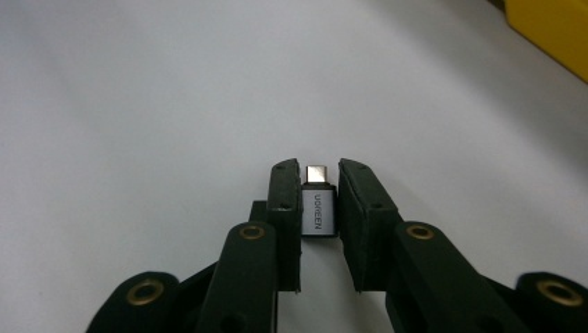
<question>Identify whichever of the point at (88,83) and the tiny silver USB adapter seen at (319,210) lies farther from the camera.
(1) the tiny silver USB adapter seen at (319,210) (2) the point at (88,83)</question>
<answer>2</answer>
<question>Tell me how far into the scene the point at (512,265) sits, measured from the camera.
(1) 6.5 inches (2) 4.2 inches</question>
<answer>2</answer>
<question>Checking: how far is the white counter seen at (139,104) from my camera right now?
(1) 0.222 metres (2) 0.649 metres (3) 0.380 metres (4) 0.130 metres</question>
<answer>4</answer>
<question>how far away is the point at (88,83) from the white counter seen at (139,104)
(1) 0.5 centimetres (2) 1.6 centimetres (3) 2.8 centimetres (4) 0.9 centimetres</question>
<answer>3</answer>
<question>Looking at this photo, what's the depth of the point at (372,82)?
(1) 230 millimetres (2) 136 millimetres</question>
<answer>2</answer>
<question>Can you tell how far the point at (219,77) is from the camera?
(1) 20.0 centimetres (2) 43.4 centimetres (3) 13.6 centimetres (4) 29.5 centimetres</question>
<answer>3</answer>
